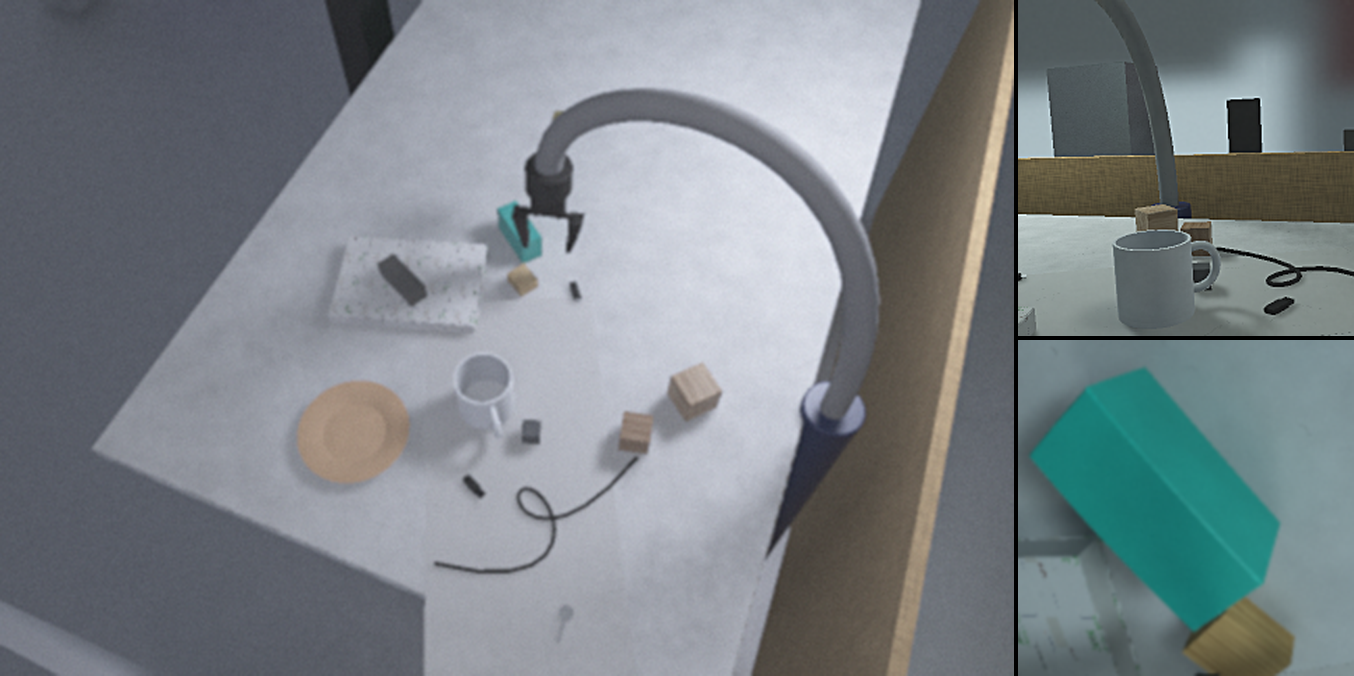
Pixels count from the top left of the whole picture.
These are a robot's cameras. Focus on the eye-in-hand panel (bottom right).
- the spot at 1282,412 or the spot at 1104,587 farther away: the spot at 1104,587
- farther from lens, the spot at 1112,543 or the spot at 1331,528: the spot at 1331,528
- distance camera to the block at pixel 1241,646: 22.5cm
